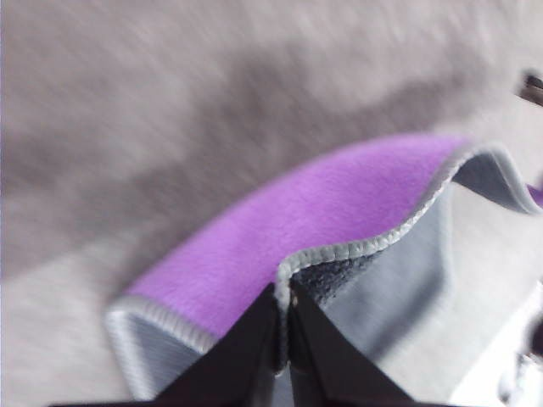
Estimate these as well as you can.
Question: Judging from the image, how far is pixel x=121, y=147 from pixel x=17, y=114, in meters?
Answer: 0.032m.

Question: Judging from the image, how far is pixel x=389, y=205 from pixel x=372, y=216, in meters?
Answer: 0.010m.

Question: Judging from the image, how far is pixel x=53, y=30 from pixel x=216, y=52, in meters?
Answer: 0.057m.

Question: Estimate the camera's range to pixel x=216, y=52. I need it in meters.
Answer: 0.153m.

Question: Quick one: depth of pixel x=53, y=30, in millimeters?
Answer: 117mm.

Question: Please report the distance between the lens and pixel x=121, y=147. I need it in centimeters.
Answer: 13.6cm.

